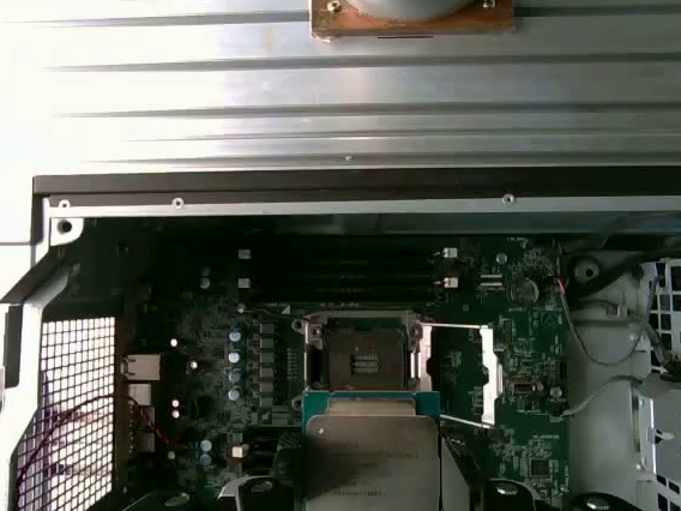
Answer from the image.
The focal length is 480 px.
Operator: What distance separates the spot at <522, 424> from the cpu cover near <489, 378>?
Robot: 7.7 centimeters.
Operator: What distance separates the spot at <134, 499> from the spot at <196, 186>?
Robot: 23.6 centimeters.
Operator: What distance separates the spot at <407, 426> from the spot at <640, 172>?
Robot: 14.2 centimeters.
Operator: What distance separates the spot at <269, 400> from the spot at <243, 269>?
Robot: 9.4 centimeters.
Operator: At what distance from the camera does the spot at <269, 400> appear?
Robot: 33.1 centimeters.
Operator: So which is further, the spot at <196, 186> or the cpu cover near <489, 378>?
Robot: The cpu cover near <489, 378>.
